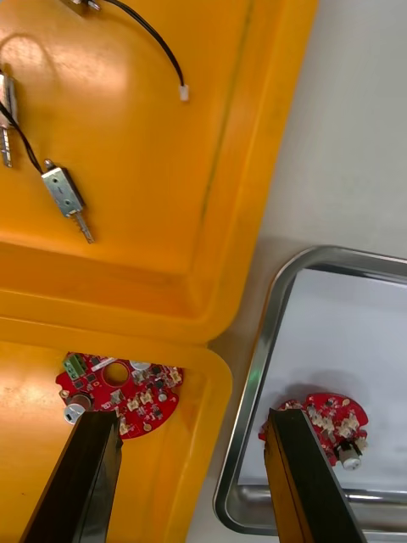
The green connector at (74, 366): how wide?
1.3 centimeters
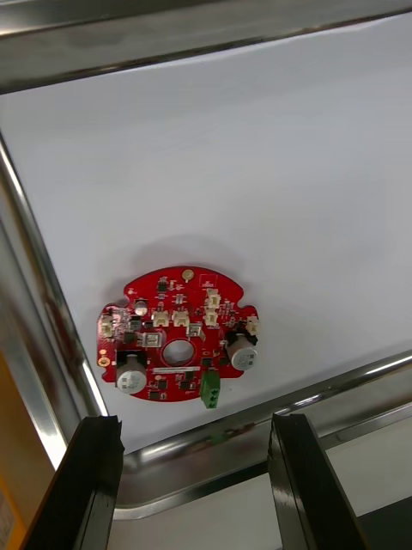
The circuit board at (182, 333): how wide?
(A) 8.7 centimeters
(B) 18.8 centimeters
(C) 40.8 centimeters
A
